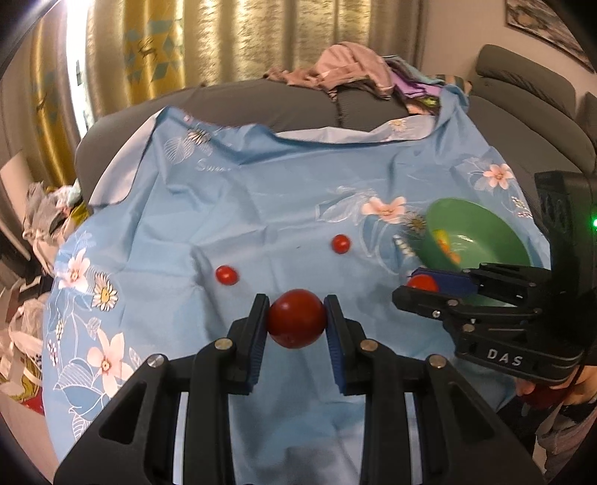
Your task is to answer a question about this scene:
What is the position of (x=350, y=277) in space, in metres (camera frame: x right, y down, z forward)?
(0.070, 0.046, 0.304)

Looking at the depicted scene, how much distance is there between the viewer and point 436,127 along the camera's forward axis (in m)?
0.570

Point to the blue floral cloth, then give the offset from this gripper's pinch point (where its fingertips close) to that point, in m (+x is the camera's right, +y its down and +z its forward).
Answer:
[261, 209], offset (-0.064, -0.092, 0.247)

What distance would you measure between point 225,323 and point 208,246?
0.370ft

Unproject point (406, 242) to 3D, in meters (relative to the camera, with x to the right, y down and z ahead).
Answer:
(0.156, -0.002, 0.308)

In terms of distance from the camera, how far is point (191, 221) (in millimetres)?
361

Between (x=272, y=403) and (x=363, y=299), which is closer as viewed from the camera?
(x=272, y=403)

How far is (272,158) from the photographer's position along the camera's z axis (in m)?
0.553

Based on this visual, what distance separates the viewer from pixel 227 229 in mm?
319

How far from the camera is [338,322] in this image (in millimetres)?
94

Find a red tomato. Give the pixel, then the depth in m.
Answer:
(296, 324), 0.103 m

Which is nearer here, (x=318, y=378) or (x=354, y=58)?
(x=318, y=378)

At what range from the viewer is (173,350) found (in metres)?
0.213

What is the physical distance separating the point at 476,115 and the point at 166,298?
3.541ft

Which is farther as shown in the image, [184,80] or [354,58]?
[184,80]

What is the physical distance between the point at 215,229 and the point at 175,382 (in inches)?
11.08

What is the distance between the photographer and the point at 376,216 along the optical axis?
13.76 inches

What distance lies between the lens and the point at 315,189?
1.475 ft

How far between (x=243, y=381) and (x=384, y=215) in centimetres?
36.2
